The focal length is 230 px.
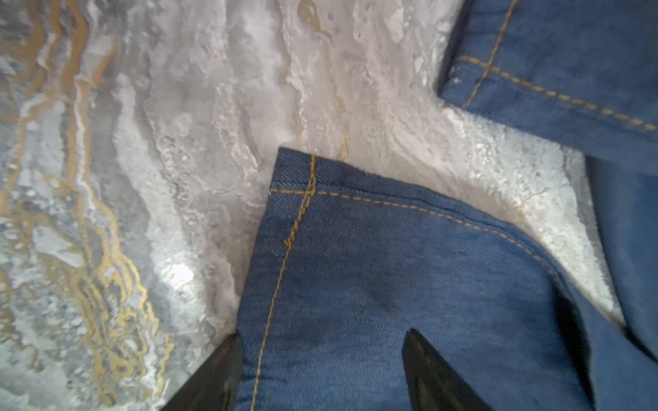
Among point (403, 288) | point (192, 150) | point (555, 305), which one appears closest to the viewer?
point (192, 150)

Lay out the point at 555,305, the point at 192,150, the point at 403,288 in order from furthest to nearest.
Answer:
the point at 555,305
the point at 403,288
the point at 192,150

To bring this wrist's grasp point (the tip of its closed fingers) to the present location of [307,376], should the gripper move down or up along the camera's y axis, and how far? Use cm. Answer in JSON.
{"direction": "down", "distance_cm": 1.8}

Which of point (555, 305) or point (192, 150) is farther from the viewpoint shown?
point (555, 305)

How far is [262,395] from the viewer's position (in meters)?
0.101

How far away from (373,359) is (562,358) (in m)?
0.118

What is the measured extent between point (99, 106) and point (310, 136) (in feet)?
0.225

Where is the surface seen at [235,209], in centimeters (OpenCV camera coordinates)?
(-3.3, -0.1, 8.8)

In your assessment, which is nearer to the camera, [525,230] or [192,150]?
[192,150]

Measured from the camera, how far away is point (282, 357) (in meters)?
0.099

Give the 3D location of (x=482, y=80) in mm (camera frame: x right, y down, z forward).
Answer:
(64, -49, 91)

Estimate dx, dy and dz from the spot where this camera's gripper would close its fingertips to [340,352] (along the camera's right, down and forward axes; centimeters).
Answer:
(0.9, 0.8, 0.9)

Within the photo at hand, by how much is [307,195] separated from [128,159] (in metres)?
0.062

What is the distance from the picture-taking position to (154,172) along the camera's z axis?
80 millimetres

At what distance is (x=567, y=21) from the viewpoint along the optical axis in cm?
8.9

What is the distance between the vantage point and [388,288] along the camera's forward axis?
104mm

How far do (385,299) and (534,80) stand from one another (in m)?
0.103

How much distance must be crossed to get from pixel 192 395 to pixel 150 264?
1.80 inches

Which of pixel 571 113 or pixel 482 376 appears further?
pixel 482 376

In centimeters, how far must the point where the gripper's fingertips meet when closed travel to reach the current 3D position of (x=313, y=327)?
0.7

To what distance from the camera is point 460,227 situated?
105 mm

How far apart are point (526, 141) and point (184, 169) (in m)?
0.151

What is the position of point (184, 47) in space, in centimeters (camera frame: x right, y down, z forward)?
(-4.5, -5.1, 7.6)

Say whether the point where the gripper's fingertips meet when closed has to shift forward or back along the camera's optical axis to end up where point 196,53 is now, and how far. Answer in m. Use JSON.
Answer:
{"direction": "back", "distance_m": 0.017}

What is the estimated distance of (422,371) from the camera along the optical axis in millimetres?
76

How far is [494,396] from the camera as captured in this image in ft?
0.419

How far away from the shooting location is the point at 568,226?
4.98 inches
